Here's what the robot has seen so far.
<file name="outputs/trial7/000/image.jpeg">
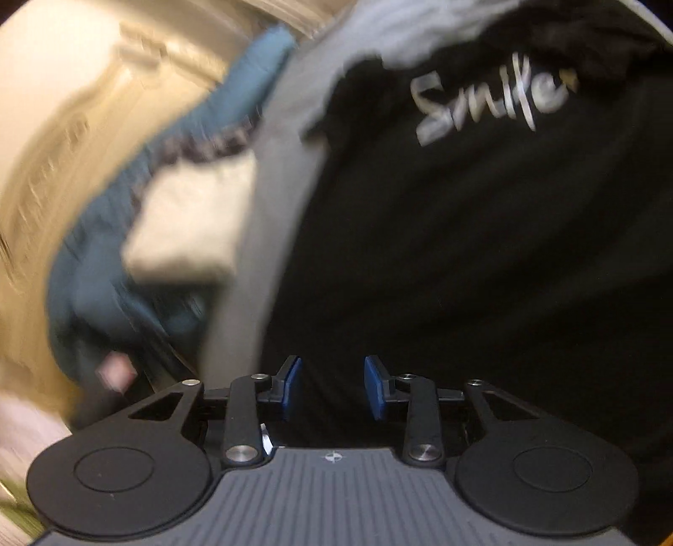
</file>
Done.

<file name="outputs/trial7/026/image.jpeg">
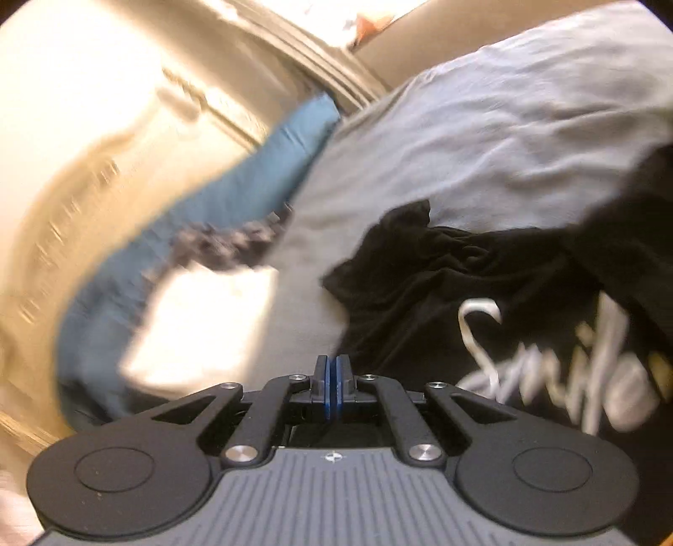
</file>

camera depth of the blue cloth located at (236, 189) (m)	0.815
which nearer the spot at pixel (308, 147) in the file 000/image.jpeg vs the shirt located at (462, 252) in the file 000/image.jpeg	shirt located at (462, 252) in the file 000/image.jpeg
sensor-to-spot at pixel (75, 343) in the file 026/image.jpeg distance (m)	0.622
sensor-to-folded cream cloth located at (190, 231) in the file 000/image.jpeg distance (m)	0.496
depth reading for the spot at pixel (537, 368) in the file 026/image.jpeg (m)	0.169
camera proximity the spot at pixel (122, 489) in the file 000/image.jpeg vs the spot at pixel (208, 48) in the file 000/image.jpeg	spot at pixel (122, 489) in the file 000/image.jpeg
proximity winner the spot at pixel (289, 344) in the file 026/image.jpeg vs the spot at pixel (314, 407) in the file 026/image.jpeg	spot at pixel (314, 407) in the file 026/image.jpeg
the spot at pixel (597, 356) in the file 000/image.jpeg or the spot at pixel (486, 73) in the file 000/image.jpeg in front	spot at pixel (597, 356) in the file 000/image.jpeg
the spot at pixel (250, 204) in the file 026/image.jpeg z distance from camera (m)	0.760
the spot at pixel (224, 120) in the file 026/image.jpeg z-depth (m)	1.235
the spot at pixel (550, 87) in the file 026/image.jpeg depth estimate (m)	0.279
